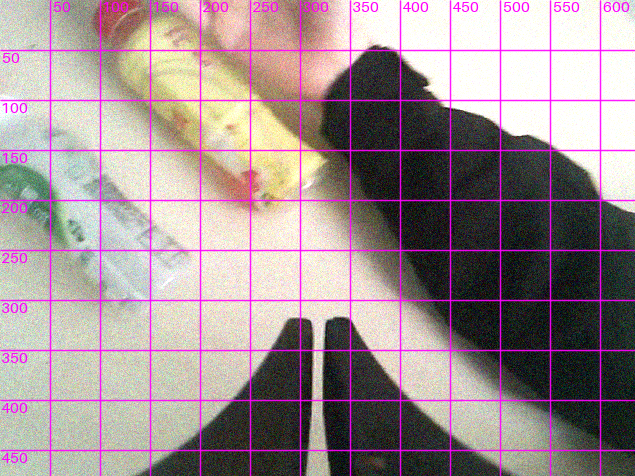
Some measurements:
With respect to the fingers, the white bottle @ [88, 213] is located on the left.
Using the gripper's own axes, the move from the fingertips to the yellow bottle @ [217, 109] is 6.8 cm to the left, 2.5 cm up and 25.3 cm forward.
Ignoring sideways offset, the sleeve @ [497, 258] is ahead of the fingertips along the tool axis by 19.6 cm.
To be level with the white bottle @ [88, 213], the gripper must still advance 20.2 cm.
